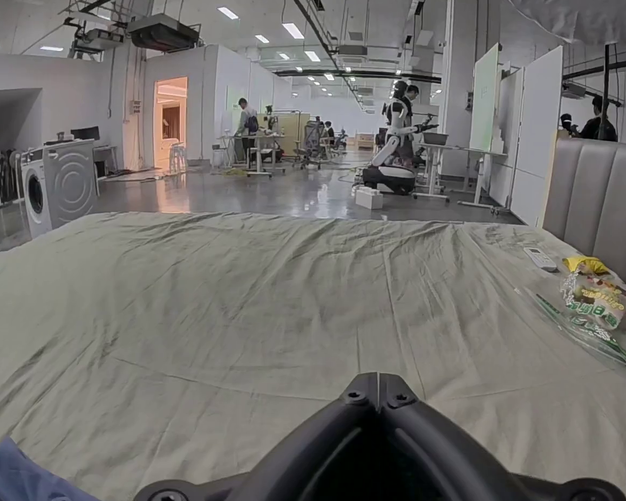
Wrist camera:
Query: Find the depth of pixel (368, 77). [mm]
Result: 6566 mm, roughly.
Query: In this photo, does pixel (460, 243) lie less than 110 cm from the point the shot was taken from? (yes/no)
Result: Yes
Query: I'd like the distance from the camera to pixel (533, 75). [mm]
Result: It's about 2195 mm away.
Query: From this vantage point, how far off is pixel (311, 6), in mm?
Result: 6095 mm from the camera.
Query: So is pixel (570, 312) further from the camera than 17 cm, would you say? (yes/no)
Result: Yes
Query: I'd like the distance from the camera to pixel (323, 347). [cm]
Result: The camera is 41.3 cm from pixel (323, 347).
